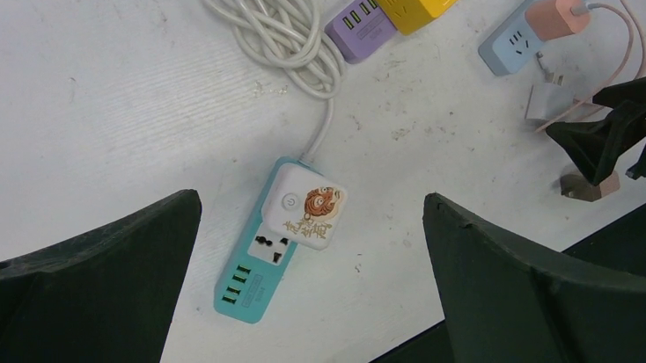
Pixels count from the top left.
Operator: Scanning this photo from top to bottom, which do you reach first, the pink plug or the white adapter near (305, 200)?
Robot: the pink plug
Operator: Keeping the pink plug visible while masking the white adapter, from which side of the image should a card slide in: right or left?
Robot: left
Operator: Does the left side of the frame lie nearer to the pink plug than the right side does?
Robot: no
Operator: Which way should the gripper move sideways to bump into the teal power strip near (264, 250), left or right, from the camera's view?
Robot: left
